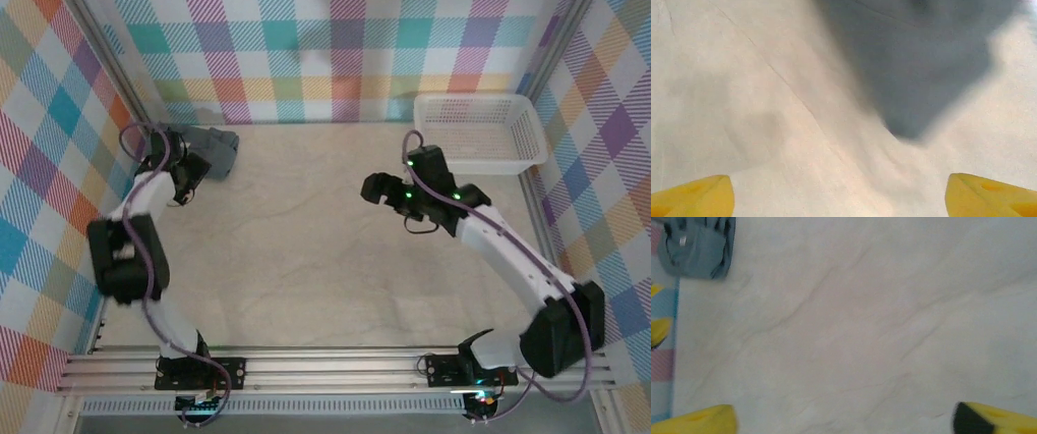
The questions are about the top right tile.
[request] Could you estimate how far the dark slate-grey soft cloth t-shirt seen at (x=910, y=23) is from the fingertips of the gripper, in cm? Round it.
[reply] 18 centimeters.
